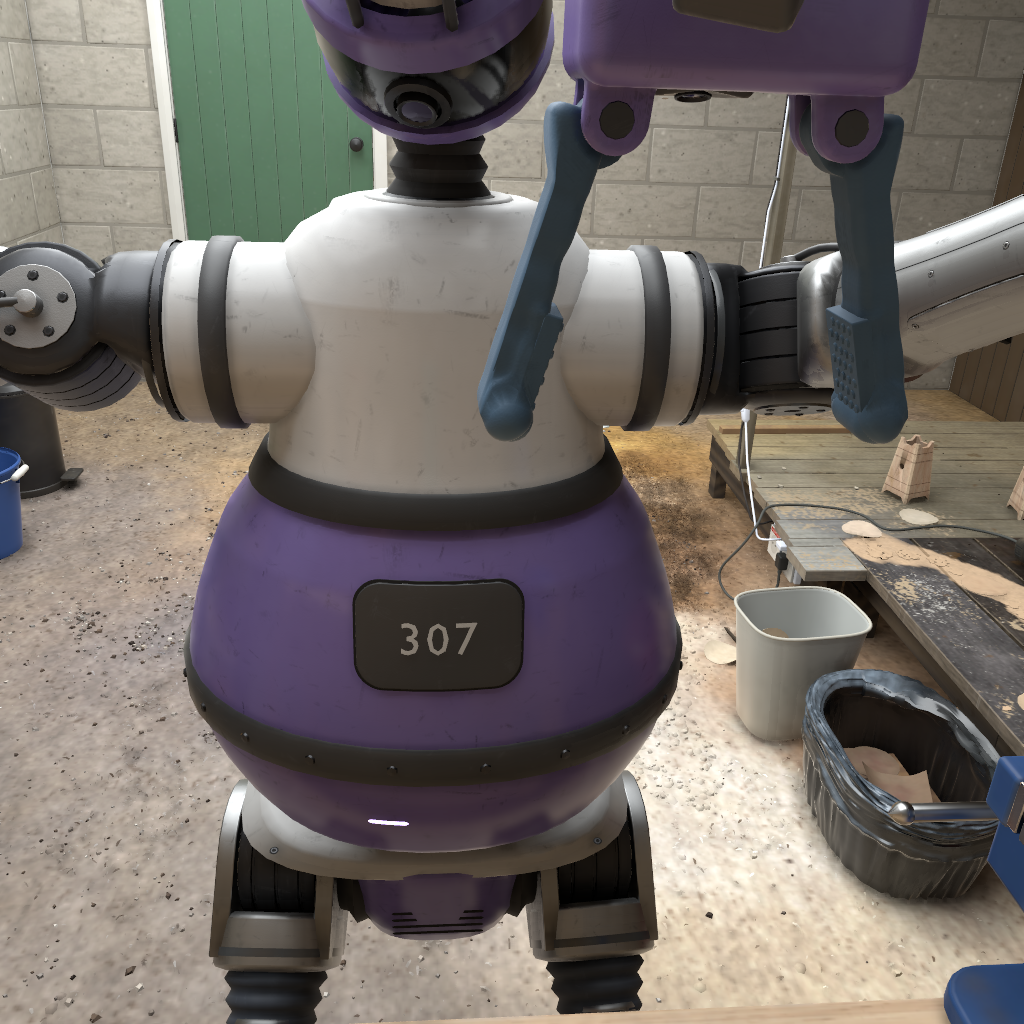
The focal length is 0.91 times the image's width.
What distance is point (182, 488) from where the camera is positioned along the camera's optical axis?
10.301ft

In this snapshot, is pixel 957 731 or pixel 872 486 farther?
pixel 872 486

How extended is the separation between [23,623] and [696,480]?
217.1 cm

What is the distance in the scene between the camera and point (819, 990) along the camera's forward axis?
1.47 metres

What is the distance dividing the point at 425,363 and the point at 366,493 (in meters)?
0.10

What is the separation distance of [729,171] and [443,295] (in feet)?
12.46

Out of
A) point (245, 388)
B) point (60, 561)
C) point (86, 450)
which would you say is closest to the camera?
point (245, 388)

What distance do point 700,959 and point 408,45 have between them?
1.44 meters

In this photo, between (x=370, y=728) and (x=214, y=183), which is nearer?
(x=370, y=728)

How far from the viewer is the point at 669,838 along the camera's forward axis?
5.743ft

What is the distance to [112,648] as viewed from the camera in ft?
7.42

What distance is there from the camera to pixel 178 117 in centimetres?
376.3

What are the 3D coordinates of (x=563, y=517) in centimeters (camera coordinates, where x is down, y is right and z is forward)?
(0.4, 3.6, 65.2)

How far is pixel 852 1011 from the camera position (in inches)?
17.38

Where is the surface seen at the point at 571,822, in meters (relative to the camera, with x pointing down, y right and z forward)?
(0.312, 0.060, 0.943)

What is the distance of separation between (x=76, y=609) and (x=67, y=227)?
2.19 meters

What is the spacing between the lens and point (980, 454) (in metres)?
2.97

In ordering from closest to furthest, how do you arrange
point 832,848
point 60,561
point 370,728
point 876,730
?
point 370,728
point 832,848
point 876,730
point 60,561

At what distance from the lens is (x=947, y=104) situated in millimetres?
3958

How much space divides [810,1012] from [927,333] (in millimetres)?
369

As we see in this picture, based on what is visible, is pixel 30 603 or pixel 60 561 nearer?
pixel 30 603

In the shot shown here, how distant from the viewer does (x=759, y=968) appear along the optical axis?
149.8 centimetres

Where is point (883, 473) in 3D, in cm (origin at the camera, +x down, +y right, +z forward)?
(-11.5, 110.9, 280.1)
